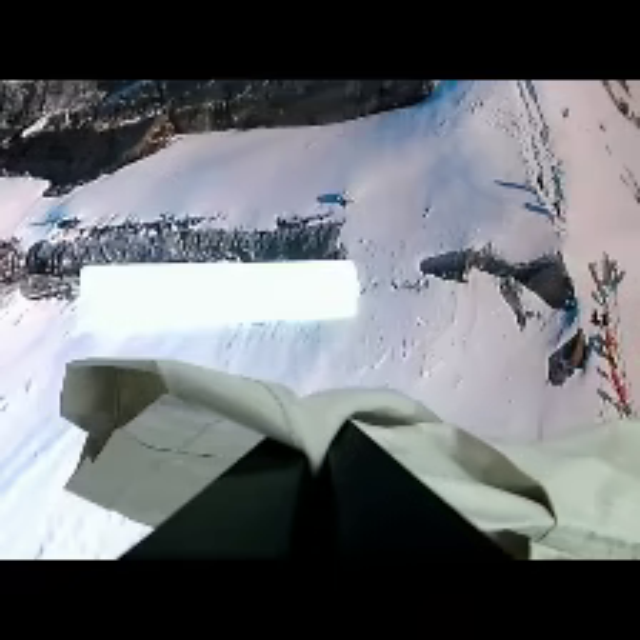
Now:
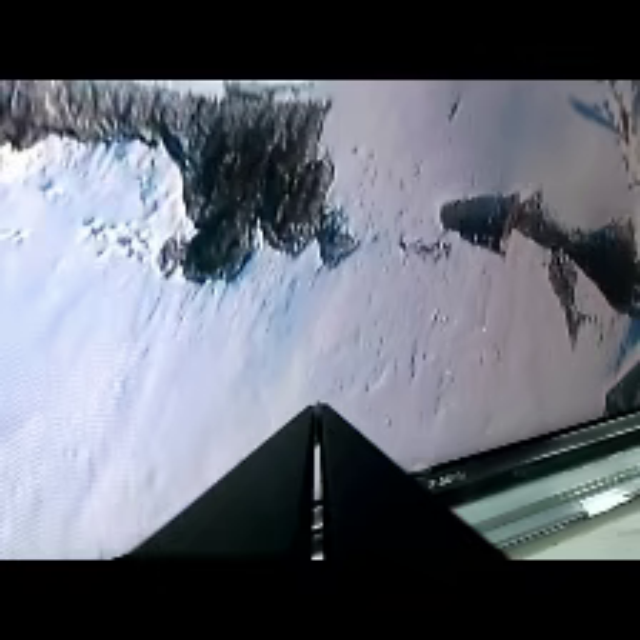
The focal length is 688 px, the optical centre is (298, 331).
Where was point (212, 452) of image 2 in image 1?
out of view
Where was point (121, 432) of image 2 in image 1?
out of view
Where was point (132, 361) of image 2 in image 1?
out of view
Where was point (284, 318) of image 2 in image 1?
out of view
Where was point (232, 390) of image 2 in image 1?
out of view
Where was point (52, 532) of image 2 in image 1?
out of view
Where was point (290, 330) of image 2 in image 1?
out of view
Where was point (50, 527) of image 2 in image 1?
out of view
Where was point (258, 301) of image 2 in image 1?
out of view
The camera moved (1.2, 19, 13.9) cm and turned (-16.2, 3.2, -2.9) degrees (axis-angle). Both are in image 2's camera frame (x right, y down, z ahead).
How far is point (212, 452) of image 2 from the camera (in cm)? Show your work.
In image 1: out of view, so can't triangulate
Depth by eye: about 34.5 cm
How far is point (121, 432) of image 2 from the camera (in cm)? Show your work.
In image 1: out of view, so can't triangulate
Depth by eye: about 32.4 cm
